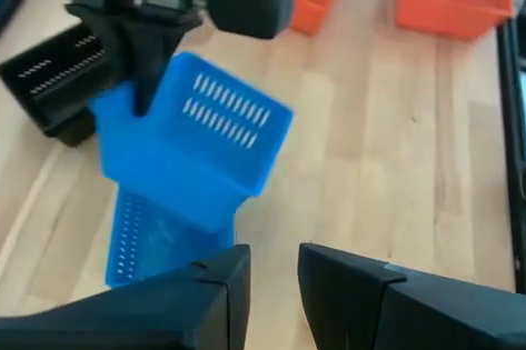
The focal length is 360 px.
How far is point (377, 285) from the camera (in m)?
0.064
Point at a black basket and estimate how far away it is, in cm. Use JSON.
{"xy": [56, 73], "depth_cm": 46.5}
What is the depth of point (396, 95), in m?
0.534
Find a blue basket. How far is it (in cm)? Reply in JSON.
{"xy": [158, 243], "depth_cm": 39.7}
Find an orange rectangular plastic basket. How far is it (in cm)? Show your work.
Location: (454, 18)
Opposite edges: (397, 20), (504, 20)
Span in the image = 504 - 397 = 107 px
Actual span ≈ 15.8 cm
Distance = focal length · actual span / span in the image = 360 · 15.8 / 107 = 53.2 cm
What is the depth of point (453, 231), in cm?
45.6
